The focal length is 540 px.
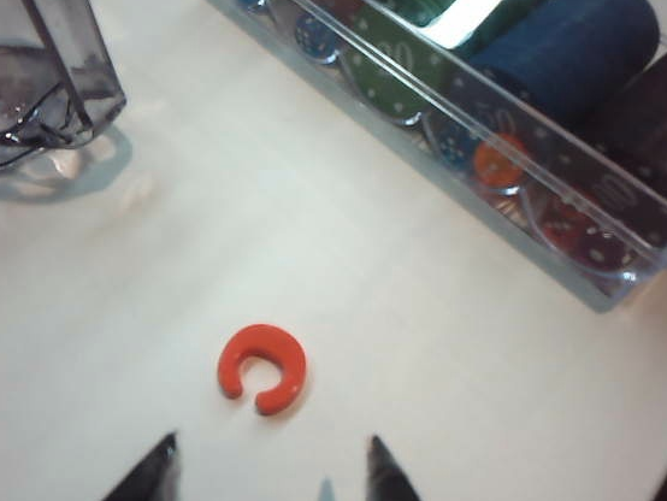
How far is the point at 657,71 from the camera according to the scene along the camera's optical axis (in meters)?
0.16

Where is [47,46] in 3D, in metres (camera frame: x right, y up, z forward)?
(-0.067, 0.048, 0.126)

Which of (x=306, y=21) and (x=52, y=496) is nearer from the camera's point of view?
(x=52, y=496)

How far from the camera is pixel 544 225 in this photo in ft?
0.55

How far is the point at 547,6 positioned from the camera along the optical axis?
0.17 meters

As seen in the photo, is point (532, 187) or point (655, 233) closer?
point (655, 233)

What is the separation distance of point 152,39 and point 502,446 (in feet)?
0.62

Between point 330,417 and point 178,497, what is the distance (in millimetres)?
42

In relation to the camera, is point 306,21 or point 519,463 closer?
point 519,463

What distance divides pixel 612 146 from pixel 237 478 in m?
0.13

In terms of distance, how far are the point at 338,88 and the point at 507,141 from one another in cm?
7.2

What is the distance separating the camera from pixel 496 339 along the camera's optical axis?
15.8 cm

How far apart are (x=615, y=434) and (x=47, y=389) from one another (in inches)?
5.99

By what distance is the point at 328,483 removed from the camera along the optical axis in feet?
0.46

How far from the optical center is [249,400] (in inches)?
5.86

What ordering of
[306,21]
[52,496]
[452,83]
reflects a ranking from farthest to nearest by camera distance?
[306,21]
[452,83]
[52,496]

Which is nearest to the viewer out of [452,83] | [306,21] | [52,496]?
[52,496]

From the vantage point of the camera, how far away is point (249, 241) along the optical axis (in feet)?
0.56

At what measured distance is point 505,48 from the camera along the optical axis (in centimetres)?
15.9

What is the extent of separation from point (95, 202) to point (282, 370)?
8.4 centimetres

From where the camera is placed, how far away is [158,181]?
7.14 inches

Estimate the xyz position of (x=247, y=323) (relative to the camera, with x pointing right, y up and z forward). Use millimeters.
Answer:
(-25, -21, 159)

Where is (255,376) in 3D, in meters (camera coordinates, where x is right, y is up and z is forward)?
(-0.022, -0.035, 0.152)
